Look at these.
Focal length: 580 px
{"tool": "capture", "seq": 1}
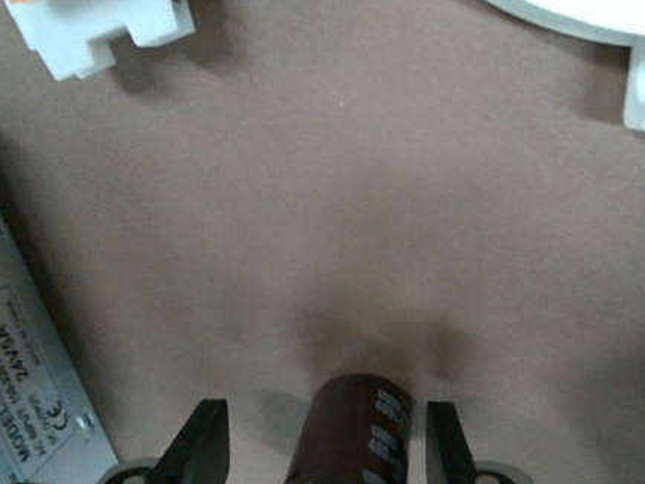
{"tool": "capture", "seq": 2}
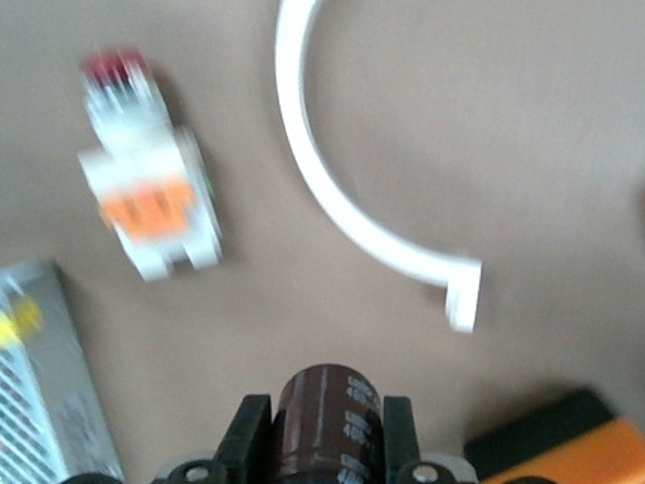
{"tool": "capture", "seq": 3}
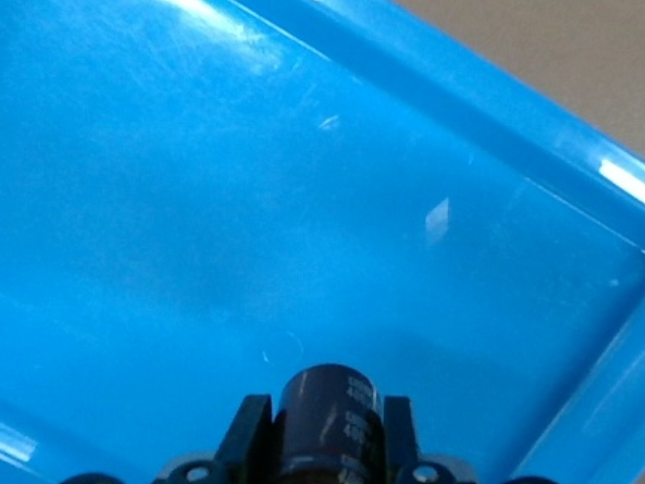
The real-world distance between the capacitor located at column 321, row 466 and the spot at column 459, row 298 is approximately 0.12m.
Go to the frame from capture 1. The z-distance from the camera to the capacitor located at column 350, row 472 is 0.12m.
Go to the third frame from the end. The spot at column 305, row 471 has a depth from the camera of 0.13m.
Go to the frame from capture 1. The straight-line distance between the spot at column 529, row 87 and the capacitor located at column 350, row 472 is 0.09m.
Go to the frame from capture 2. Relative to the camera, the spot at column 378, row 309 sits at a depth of 0.25m.
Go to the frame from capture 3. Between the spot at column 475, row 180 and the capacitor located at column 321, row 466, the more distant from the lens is the spot at column 475, row 180.
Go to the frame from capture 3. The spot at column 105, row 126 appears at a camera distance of 0.22m.
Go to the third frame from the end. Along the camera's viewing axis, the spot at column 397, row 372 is 0.16m out.
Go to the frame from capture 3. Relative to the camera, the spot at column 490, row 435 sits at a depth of 0.24m.
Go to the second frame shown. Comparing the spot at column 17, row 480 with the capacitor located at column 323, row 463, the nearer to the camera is the capacitor located at column 323, row 463.
